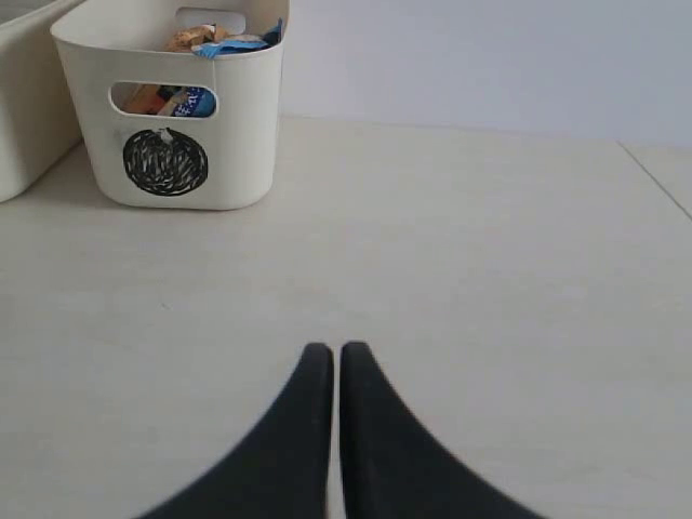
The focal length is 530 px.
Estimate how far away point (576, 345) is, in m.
0.38
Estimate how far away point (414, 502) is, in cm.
6.2
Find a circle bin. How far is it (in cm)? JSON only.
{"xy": [220, 168], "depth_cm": 44.4}
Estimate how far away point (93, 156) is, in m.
0.45
